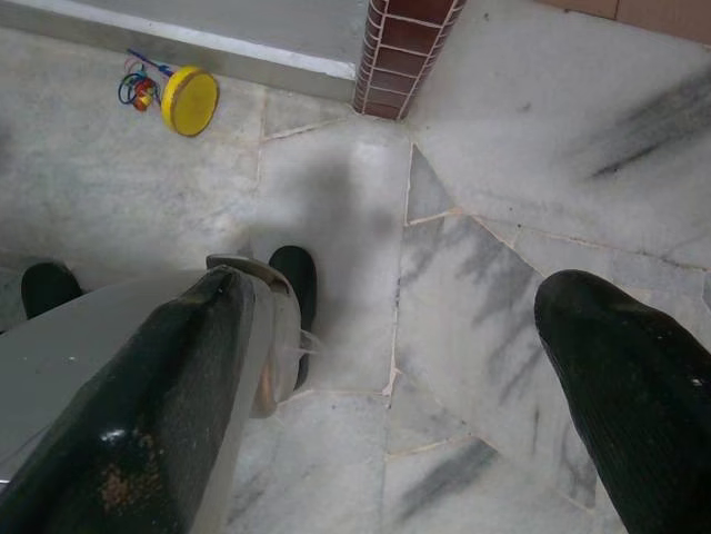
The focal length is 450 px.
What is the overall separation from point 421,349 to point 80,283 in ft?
1.56

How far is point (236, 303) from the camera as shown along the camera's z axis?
9.1 centimetres

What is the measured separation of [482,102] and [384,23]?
0.982ft

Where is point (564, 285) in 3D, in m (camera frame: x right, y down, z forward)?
(0.043, 0.004, 0.093)

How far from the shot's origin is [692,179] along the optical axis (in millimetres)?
649

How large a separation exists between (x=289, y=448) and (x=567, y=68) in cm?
65.8

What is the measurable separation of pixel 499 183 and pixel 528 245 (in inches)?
3.86

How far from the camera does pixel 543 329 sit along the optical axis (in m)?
0.10

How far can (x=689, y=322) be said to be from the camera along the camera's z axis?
66.3 cm

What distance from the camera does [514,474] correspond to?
2.133ft

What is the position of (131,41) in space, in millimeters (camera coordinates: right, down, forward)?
(-273, -272, 555)

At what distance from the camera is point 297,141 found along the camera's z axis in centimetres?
61.7

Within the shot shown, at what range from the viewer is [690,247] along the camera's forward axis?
2.160 ft

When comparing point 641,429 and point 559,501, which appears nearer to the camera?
point 641,429

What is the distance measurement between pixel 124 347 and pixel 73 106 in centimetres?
66.8

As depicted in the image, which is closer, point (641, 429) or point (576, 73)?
point (641, 429)

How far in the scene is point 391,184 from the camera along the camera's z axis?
62.6cm

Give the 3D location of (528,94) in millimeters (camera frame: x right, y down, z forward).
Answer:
(243, -237, 630)

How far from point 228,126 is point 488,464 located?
0.60m

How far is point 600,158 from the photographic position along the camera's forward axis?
646mm

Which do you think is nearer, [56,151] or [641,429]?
[641,429]
